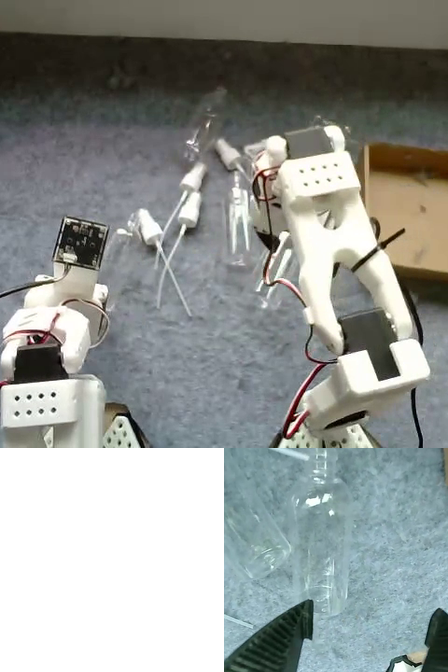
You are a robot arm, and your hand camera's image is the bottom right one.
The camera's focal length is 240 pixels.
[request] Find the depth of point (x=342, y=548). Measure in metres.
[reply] Around 0.190 metres.
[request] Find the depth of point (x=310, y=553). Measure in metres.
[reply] Around 0.191 metres.
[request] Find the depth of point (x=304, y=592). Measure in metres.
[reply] Around 0.208 metres.
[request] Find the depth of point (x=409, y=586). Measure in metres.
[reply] Around 0.211 metres.
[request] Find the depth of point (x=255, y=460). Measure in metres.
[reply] Around 0.157 metres.
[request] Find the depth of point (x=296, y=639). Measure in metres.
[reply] Around 0.103 metres.
